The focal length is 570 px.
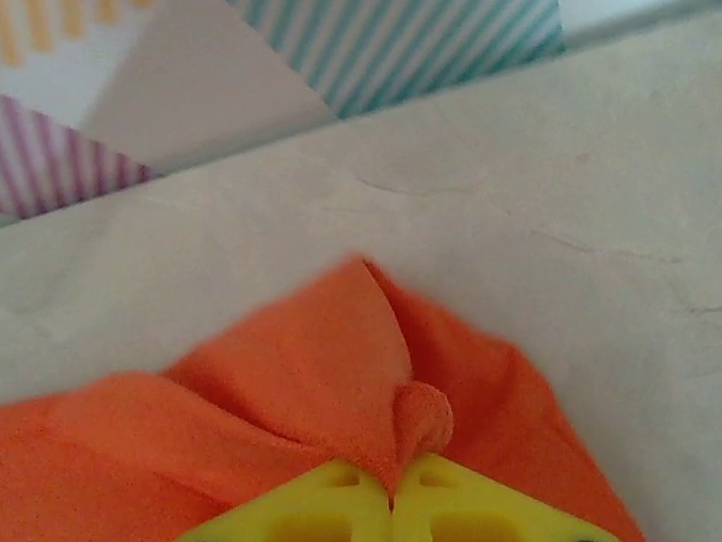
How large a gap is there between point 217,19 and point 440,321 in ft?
0.374

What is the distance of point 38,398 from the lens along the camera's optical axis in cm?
24.8

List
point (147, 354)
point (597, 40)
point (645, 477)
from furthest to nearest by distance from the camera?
point (147, 354), point (597, 40), point (645, 477)

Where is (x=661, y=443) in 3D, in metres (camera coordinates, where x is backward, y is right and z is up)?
(-0.160, 0.086, -0.049)

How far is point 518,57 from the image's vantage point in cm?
19.9

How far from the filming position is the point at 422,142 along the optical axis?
20.6 cm

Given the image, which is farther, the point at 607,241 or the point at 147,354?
the point at 147,354

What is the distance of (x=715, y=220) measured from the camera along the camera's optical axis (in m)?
0.164

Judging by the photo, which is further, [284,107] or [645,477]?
[284,107]

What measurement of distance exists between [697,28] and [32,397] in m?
0.294

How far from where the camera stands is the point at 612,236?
0.175 metres

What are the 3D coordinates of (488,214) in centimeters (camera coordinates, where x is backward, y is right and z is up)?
(-19.1, 4.3, 1.9)

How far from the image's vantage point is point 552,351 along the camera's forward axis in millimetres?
176

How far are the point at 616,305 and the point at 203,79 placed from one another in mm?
154

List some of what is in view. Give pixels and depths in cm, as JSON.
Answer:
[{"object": "desk", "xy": [680, 235], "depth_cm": 16.7}, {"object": "striped wall", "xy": [403, 2], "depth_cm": 17.0}, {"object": "t-shirt", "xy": [258, 410], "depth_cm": 18.9}]

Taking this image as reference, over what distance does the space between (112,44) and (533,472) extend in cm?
17.9

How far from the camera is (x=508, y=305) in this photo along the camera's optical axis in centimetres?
18.3

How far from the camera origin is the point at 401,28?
7.13 inches
